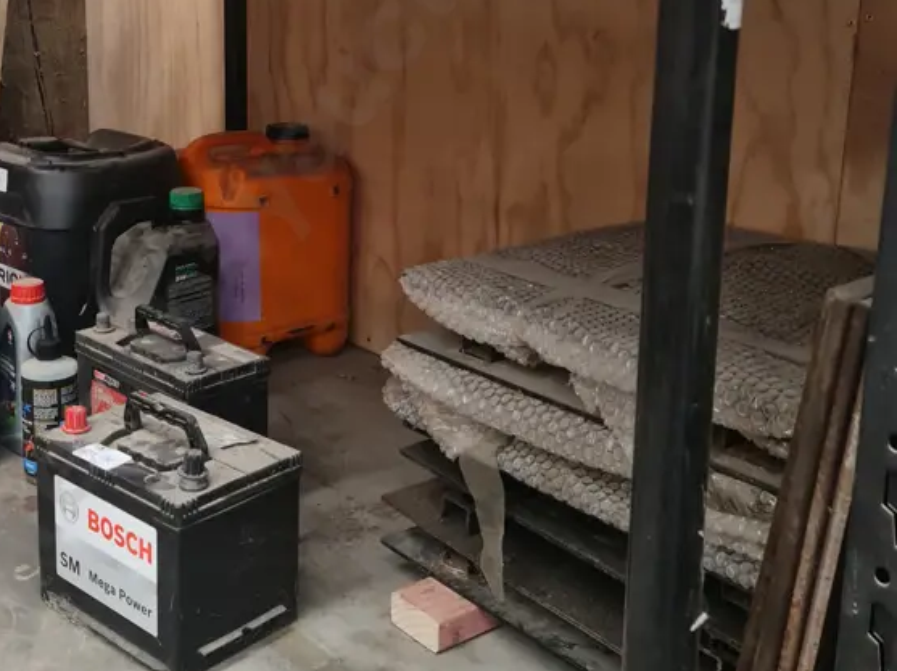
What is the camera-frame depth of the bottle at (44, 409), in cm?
155.8
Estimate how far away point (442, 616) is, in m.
1.22
